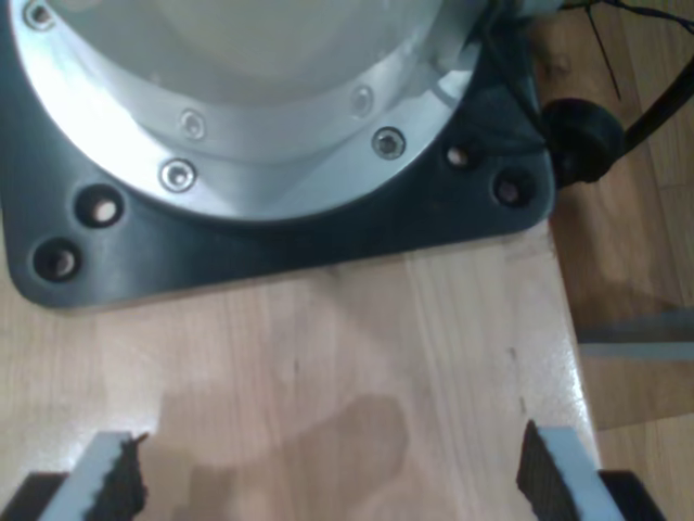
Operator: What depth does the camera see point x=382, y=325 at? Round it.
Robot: approximately 7 inches
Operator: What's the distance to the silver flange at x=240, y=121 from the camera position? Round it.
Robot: approximately 4 inches
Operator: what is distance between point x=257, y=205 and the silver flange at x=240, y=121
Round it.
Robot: approximately 2 inches
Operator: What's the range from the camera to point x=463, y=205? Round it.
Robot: approximately 7 inches
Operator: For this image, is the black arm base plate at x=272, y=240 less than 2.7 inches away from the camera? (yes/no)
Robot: no
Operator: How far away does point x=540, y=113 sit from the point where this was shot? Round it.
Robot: approximately 7 inches
